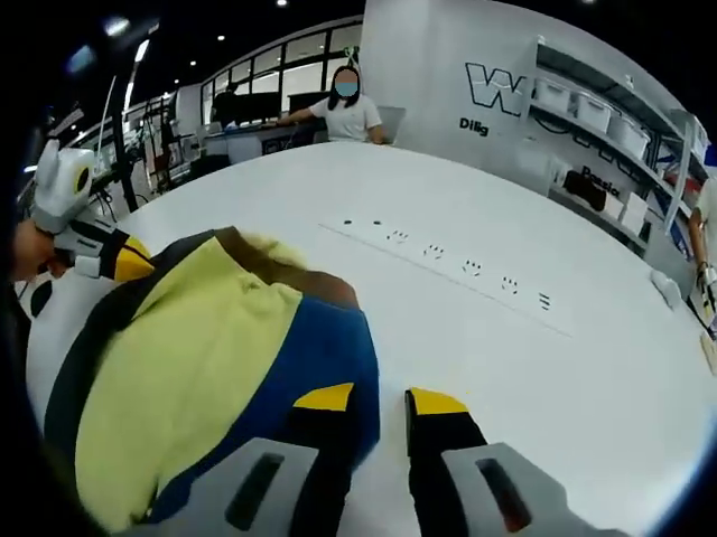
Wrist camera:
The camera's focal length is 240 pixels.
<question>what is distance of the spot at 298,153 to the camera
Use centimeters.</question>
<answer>about 58.2 cm</answer>
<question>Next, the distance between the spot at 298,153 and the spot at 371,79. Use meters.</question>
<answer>about 2.075 m</answer>
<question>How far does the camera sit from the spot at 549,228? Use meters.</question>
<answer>about 0.351 m</answer>
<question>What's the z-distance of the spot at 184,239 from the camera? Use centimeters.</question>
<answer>about 15.9 cm</answer>
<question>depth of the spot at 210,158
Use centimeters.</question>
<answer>about 175.1 cm</answer>
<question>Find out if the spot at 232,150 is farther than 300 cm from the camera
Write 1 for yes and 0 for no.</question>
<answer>0</answer>
